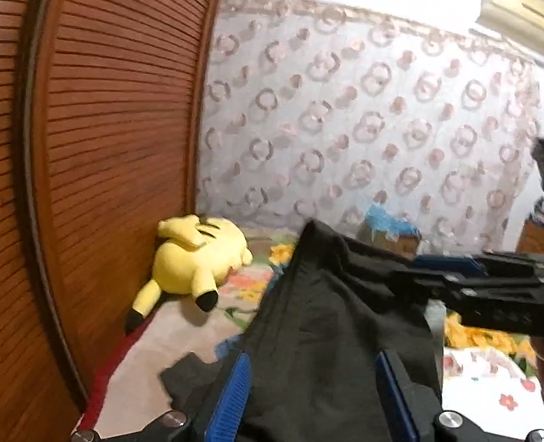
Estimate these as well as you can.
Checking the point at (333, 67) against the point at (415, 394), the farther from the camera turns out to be the point at (333, 67).
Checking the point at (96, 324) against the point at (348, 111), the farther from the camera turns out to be the point at (348, 111).
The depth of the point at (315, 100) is 6.1 ft.
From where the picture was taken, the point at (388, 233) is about 6.0 ft away.
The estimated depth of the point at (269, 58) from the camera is 6.0 ft.
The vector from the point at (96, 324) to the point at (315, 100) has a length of 5.5 ft.
